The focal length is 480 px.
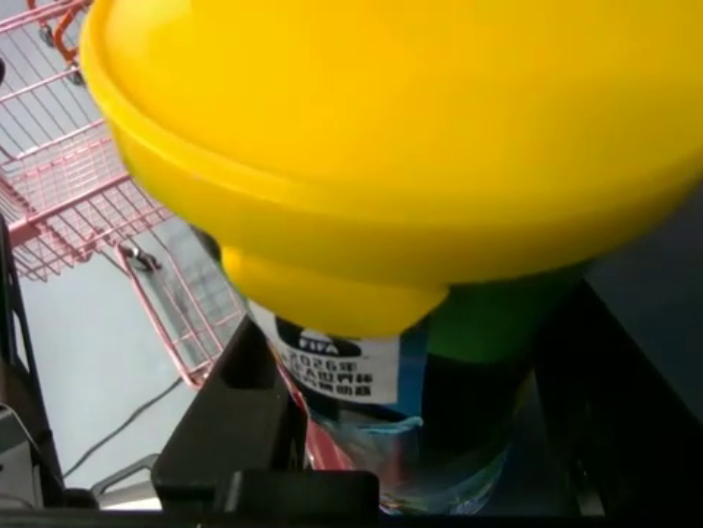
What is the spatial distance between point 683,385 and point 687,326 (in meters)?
0.032

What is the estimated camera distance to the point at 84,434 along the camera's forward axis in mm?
1173

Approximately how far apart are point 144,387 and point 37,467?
818mm

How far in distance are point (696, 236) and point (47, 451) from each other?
1.741ft

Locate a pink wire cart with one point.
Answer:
(59, 162)

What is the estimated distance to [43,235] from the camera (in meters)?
0.719

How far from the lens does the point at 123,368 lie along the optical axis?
4.069 feet

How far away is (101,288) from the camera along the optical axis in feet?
4.531

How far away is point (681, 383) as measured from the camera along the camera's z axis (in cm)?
21.5

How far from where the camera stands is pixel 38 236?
2.330ft

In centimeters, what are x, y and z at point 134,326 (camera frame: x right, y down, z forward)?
(-56.3, 16.4, 130.0)

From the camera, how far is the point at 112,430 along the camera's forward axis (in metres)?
1.163

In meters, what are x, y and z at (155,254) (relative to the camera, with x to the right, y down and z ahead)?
(-0.549, -0.026, 1.407)

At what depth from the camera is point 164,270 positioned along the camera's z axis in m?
1.378
